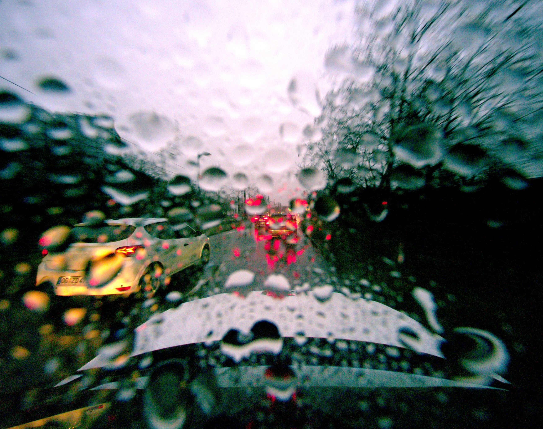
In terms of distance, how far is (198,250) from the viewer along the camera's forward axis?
573cm

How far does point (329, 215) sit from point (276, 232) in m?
18.9

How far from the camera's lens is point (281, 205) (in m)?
11.1

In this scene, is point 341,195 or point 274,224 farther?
point 341,195

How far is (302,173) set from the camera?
2278 cm

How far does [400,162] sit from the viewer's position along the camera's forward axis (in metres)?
12.2

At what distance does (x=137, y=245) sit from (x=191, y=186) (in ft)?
130

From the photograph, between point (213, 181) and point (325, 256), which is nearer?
point (325, 256)

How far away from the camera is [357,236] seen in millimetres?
10066

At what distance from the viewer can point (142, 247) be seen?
3.50 metres

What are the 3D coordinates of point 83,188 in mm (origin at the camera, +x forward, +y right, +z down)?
(29125, -27572, -3563)

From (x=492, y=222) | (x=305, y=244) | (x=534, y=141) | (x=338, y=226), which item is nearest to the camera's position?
(x=492, y=222)

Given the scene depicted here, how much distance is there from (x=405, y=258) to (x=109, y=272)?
20.5 feet

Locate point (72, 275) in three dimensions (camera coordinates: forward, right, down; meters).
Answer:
(2.72, -2.72, 0.82)

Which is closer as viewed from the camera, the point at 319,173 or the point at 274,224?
the point at 274,224

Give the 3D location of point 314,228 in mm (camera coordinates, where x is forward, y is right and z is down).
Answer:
(19266, 3687, 1437)

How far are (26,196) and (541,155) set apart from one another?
1924 inches

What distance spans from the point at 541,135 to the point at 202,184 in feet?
142

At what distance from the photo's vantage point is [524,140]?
6.17 metres

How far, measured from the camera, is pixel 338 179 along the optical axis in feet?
77.6

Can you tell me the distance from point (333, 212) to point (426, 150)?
22.3m

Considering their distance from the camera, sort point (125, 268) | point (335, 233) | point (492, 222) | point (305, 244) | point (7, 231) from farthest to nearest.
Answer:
point (7, 231)
point (335, 233)
point (305, 244)
point (492, 222)
point (125, 268)

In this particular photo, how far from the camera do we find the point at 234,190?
31372 millimetres
